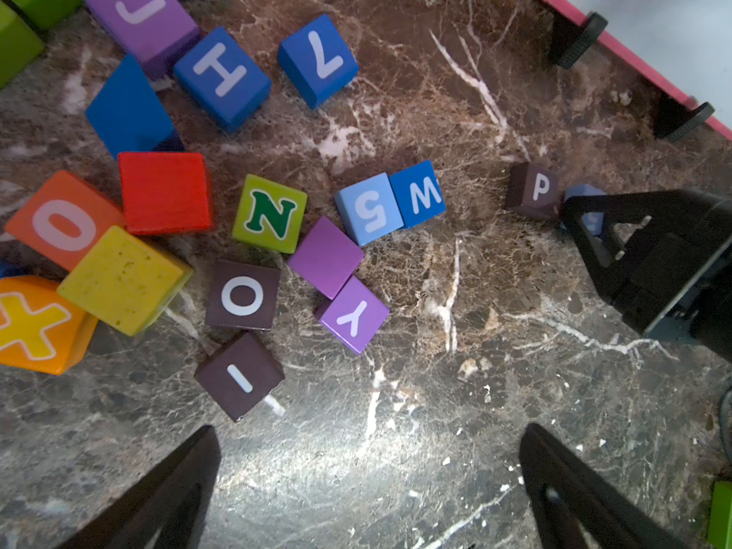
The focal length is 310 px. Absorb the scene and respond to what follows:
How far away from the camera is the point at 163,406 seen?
15.0 centimetres

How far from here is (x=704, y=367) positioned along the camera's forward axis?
32.2cm

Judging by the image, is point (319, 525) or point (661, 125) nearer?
point (319, 525)

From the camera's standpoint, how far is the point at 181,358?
0.152 m

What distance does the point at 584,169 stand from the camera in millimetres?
247

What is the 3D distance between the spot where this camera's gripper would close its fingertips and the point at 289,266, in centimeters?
8.6

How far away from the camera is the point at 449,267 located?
0.672 ft

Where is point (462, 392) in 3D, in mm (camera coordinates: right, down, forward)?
(66, 76, 213)

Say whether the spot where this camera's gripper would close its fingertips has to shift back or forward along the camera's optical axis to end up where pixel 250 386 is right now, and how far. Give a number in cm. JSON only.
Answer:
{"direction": "forward", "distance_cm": 5.3}

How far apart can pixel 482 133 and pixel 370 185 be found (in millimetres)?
100

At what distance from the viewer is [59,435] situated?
0.137m

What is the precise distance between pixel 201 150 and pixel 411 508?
233 millimetres

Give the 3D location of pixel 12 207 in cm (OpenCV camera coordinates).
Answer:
(-14.5, -2.6, 12.7)

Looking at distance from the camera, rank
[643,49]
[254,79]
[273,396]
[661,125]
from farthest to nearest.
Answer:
[661,125] > [643,49] > [273,396] > [254,79]

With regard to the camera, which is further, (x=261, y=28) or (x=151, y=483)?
(x=261, y=28)

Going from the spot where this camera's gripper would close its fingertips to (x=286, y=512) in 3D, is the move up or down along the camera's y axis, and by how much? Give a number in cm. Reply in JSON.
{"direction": "down", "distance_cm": 7.5}

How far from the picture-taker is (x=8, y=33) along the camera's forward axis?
0.111m

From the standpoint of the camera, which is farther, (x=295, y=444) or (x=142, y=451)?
(x=295, y=444)

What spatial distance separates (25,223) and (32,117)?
1.77 inches

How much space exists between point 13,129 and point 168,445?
14.4cm

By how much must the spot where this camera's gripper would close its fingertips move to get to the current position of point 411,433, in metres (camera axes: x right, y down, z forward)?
(0.029, 0.048, 0.104)

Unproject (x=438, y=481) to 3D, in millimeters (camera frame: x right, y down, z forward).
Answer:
(49, 130, 210)

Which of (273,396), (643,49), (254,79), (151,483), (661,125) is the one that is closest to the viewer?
(151,483)

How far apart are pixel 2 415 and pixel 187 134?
136mm

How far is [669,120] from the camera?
268 mm

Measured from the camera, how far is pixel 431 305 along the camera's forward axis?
0.661 feet

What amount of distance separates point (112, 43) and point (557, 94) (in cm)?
27.9
